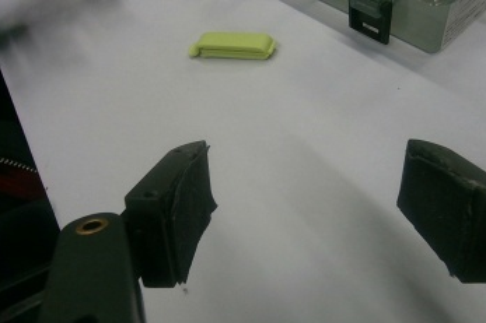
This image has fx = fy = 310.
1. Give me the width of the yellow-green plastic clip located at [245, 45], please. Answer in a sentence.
A grasp on the yellow-green plastic clip located at [245, 45] requires a jaw opening of about 1.6 centimetres.
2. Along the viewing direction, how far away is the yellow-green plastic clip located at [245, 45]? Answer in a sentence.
The range from the camera to the yellow-green plastic clip located at [245, 45] is 19.1 centimetres.
